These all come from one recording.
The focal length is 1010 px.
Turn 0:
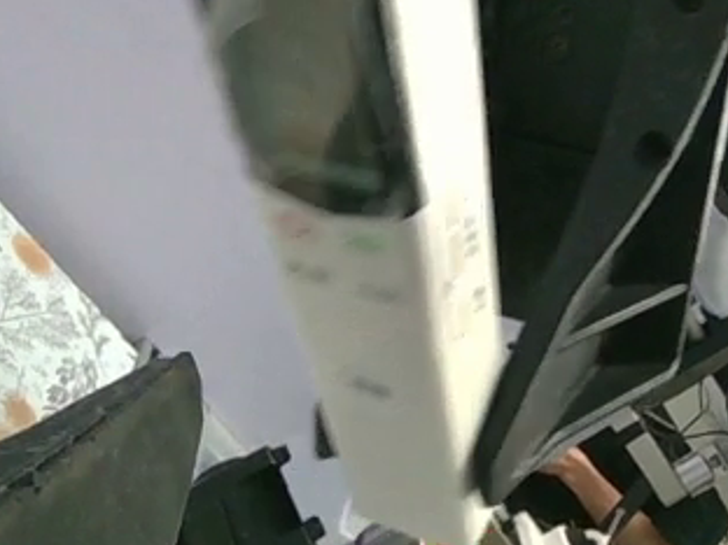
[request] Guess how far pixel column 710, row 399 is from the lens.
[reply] 1097 millimeters.
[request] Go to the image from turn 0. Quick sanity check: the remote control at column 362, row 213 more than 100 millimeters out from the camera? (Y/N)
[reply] Y.
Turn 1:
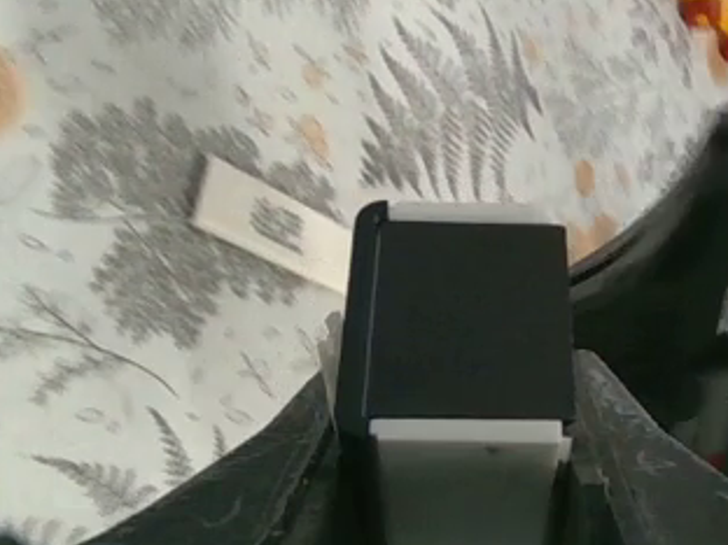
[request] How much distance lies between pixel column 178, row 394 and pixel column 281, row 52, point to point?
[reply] 150 millimeters.
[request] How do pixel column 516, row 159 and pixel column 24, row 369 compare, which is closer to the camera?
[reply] Pixel column 24, row 369.
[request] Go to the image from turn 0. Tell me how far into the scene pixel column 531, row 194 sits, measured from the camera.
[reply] 249 millimeters.
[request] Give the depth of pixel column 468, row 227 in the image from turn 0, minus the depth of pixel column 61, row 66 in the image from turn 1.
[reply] -202 millimeters.
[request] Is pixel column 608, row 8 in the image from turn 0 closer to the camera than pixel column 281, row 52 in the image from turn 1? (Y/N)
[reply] Y.
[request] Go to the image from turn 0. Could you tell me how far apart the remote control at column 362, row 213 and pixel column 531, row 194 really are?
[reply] 119 millimeters.
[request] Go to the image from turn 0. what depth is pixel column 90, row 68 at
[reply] 822 millimeters.
